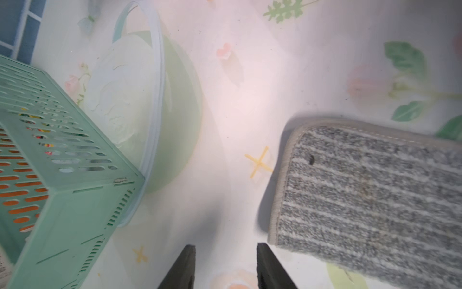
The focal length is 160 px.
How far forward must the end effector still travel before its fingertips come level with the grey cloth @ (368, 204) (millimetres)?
I'd say 37 millimetres.

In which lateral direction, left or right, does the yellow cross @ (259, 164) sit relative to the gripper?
The yellow cross @ (259, 164)? right.

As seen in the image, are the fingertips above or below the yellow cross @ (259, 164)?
In the image, the fingertips are below the yellow cross @ (259, 164).

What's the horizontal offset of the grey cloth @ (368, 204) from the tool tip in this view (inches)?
That's 4.5 inches right.

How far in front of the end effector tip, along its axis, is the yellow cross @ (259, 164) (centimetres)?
About 7.5 centimetres.

